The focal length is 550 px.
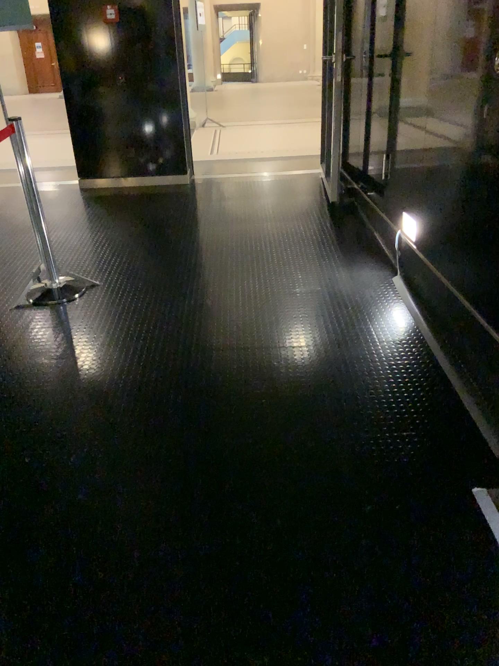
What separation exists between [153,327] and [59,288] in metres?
0.77

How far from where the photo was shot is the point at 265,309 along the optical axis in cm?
307

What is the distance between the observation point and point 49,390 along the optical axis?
2502 millimetres

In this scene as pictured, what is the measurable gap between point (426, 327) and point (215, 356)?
1.08 m

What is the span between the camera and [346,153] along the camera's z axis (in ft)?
13.7

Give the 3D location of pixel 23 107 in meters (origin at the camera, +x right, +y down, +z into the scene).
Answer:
(-1.29, -1.26, 3.17)

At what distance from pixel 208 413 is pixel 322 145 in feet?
9.22

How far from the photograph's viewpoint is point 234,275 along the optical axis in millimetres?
3451

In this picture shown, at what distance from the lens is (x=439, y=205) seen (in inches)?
116

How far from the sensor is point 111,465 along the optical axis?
2068 mm

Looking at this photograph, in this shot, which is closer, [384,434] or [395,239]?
[384,434]

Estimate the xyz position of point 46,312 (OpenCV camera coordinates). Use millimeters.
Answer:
(-1148, -77, 3148)

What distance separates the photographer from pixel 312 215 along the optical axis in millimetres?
4340

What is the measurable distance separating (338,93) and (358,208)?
85 cm

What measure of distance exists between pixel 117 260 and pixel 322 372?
72.8 inches

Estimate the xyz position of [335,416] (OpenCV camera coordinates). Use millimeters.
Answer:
(356, 371, 2266)

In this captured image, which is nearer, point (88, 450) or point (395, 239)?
point (88, 450)

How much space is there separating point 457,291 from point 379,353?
0.48 m

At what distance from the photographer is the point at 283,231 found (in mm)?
4090

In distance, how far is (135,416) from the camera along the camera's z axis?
2.31 meters
